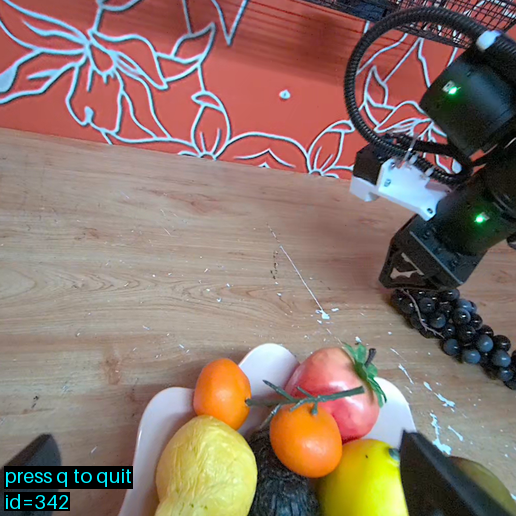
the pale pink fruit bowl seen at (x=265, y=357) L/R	Right.
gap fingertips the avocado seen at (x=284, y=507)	14 cm.
